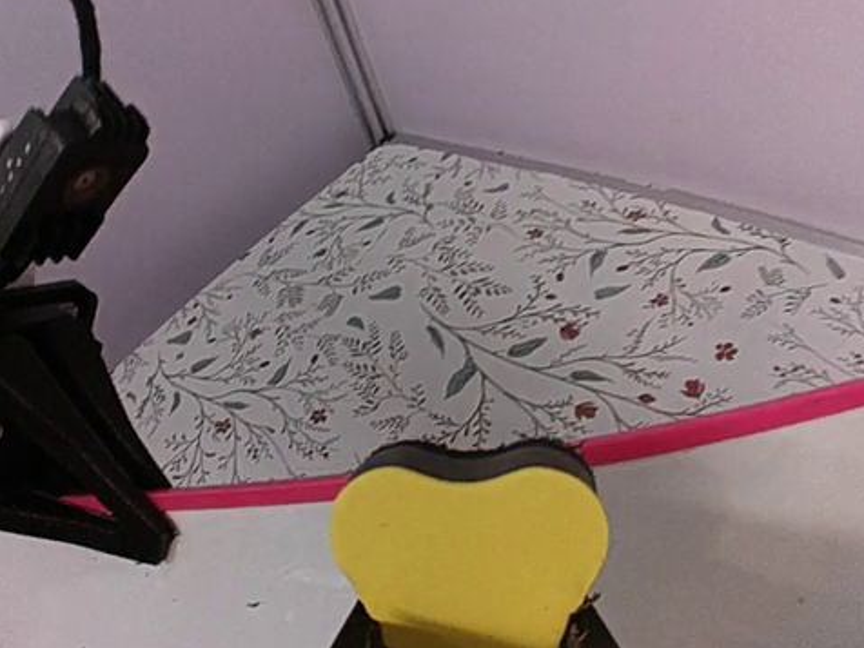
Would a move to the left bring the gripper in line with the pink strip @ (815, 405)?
No
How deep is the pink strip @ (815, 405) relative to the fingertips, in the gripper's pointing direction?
3.8 centimetres
